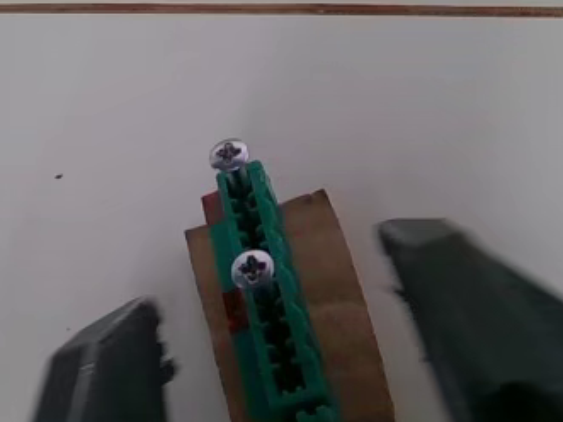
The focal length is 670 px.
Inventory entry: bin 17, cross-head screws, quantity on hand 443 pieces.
Query: Which is nearer to the camera, would you say: pixel (380,201) or the green screw strip seen at (271,303)?
Result: the green screw strip seen at (271,303)
Query: Which is nearest the camera out of pixel (517,21) and pixel (412,308)?
Result: pixel (412,308)
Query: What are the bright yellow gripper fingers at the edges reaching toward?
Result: The fingers are dark, not yellow.
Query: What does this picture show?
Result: A green plastic strip holding two silver screws sits on a piece of brown cardboard, between two blurry gripper fingers.
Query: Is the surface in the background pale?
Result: Yes, the background surface is a pale whitish grey.
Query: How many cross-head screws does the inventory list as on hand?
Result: The inventory lists 443 pieces on hand.
Query: Estimate, in the real 3D scene, the distance from pixel (500,109) to pixel (250,46). [centimeters]
Result: 5.0 centimetres
Query: What is the true 3D distance from the green screw strip seen at (271,303) to pixel (412,308), in centimeters?
Result: 2.1 centimetres
